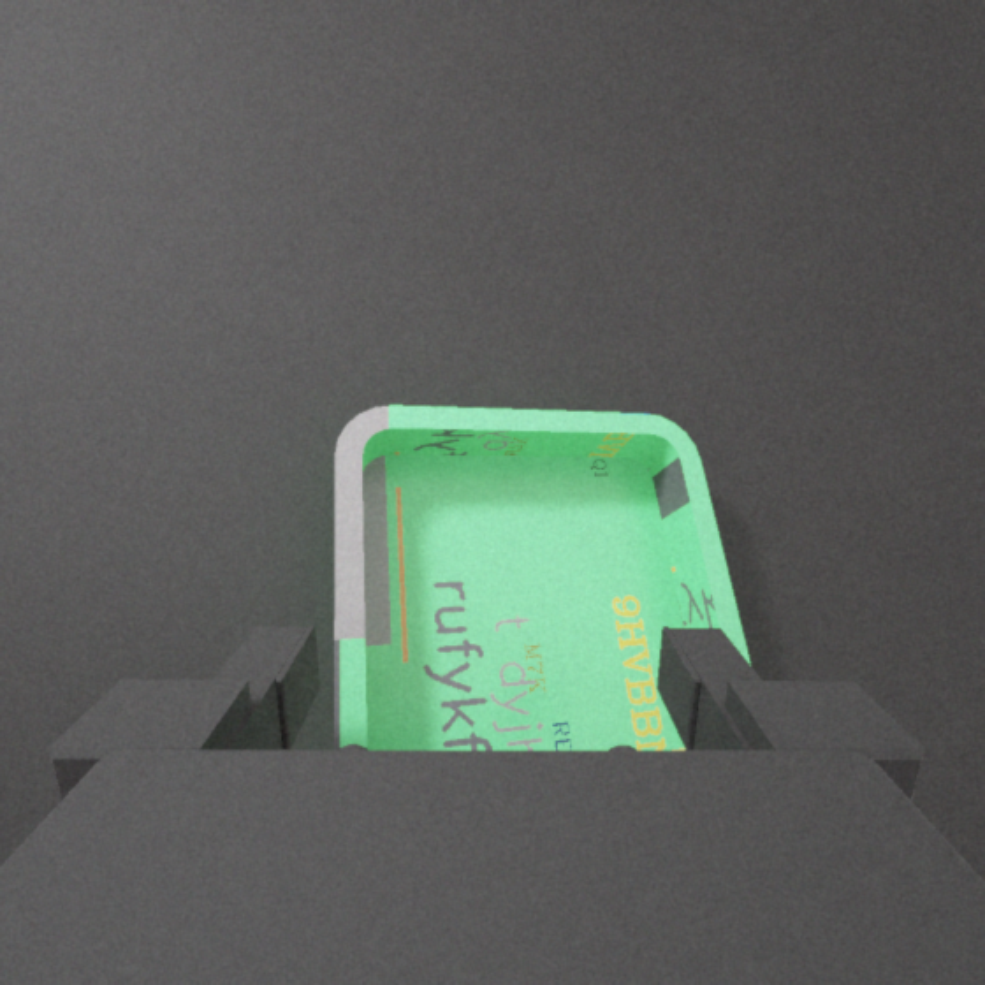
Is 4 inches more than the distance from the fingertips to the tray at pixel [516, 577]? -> yes
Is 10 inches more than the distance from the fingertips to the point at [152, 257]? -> yes
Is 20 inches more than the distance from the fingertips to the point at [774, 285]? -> yes
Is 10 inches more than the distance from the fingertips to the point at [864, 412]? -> yes
